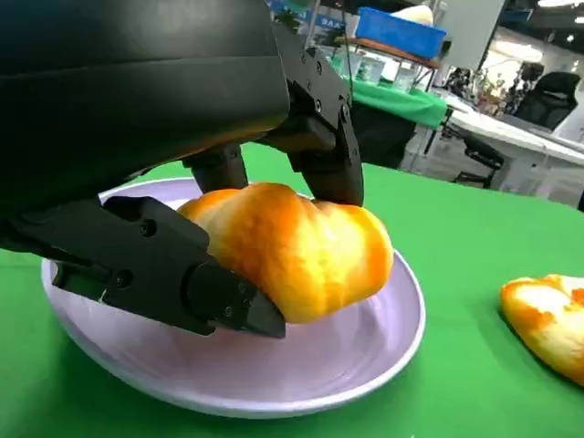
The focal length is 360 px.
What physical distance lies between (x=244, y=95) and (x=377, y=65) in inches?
37.50

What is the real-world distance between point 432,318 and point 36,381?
20.5cm

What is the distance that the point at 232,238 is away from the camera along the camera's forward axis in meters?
0.126

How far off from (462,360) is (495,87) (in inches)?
238.24

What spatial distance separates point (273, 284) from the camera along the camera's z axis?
121mm

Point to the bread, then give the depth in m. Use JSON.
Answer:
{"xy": [292, 247], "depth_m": 0.123}

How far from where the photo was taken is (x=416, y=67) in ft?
3.170

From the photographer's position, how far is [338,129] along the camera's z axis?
0.451 ft

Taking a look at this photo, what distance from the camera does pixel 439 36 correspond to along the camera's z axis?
93.0 cm

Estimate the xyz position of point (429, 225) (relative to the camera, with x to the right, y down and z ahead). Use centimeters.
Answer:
(13.6, 0.6, 36.9)

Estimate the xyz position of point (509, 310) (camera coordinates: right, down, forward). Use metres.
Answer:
(0.139, 0.059, 0.233)

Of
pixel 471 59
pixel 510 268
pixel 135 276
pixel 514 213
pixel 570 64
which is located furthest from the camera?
pixel 570 64

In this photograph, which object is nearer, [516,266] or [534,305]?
[534,305]

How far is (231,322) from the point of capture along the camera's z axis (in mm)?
105

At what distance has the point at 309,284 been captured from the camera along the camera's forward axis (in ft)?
0.404

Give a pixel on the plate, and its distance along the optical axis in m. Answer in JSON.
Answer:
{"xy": [274, 374], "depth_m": 0.156}

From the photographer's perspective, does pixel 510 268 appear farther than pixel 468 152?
No

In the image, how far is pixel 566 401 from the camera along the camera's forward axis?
0.609ft
